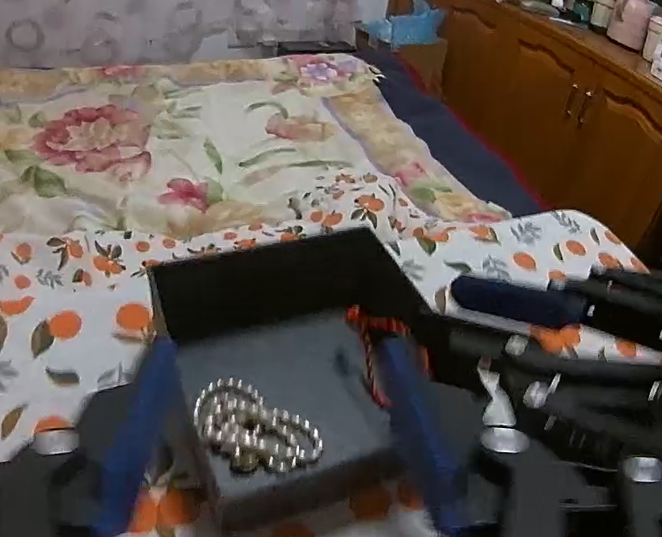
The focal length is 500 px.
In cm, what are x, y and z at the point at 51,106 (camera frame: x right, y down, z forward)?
(-65.0, -37.0, 98.6)

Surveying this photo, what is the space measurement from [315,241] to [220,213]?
1.806 feet

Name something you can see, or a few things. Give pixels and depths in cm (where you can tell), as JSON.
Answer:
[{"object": "floral quilt", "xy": [119, 147], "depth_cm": 90.6}, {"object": "pearl necklace", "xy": [258, 432]}, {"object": "black open box", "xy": [282, 285], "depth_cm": 28.4}]

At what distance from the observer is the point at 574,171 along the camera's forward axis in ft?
4.70

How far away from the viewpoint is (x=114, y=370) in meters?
0.25

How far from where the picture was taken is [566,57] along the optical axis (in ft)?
4.44

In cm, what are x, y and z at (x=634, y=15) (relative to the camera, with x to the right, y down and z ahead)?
(104.5, -80.3, 128.3)

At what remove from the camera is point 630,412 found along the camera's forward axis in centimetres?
12.0

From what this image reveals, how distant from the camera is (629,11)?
50.69 inches

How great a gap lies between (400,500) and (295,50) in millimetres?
2029

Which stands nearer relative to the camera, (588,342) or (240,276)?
(240,276)

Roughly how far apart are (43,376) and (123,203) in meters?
0.59

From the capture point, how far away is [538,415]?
12.6 centimetres

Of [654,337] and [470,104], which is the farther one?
[470,104]

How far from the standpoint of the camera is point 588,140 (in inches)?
53.33

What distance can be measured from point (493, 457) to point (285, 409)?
0.641ft

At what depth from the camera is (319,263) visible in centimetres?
28.6

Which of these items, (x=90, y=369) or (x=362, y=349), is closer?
(x=90, y=369)
